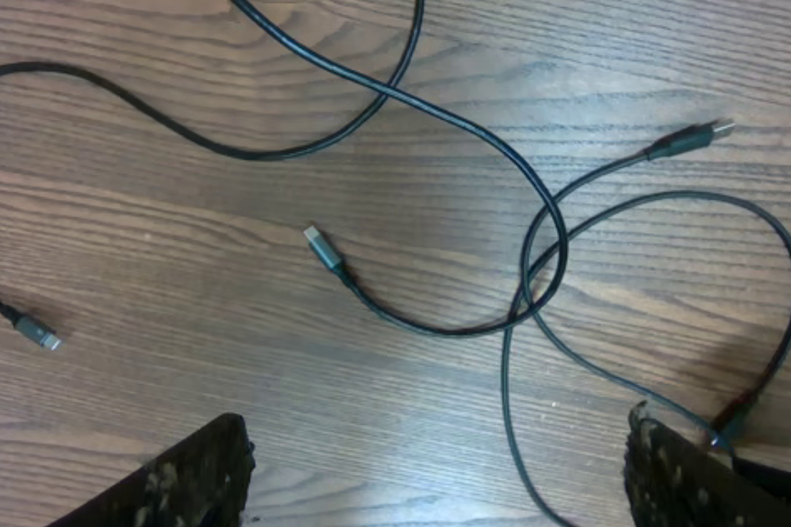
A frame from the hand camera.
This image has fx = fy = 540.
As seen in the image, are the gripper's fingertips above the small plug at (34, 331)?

no

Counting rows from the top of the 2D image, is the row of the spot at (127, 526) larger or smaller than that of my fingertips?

larger

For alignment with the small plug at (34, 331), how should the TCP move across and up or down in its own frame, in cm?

left by 25.5 cm and down by 12.1 cm

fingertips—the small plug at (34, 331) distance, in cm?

35.1 cm

